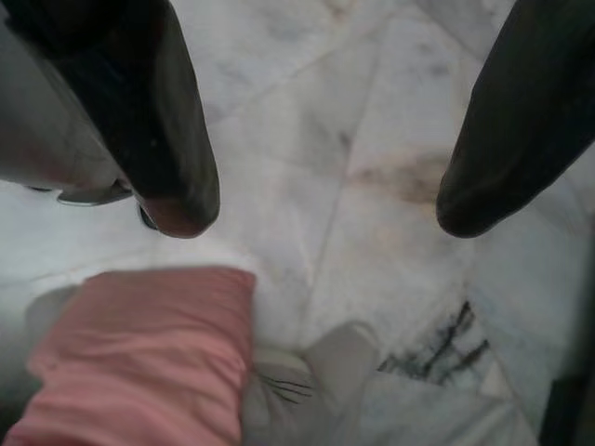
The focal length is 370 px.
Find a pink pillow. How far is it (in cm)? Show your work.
Pixel: (139, 344)
Opposite edges: (32, 356), (251, 356)
Apparent size = 251 - 32 = 219 px
Real size ≈ 26.0 cm
Depth = focal length · real size / apparent size = 370 · 26.0 / 219 = 43.9 cm
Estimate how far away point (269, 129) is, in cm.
61.9
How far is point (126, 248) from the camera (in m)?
0.594
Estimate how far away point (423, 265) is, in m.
0.646
